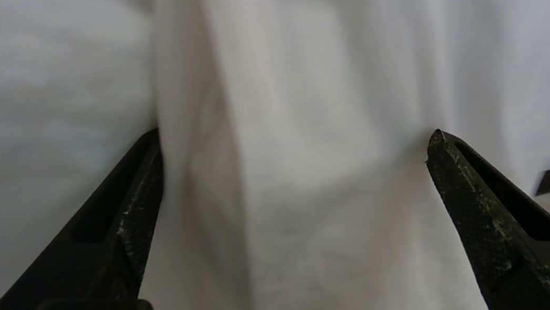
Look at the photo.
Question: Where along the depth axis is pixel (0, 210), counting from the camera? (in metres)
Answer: 0.10 metres

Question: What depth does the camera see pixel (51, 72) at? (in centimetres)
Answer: 10 centimetres

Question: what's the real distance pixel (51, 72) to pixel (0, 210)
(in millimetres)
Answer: 45 millimetres

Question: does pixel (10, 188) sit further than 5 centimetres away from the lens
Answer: yes

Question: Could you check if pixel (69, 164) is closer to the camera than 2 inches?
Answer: no

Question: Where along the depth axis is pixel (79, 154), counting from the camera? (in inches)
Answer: 5 inches

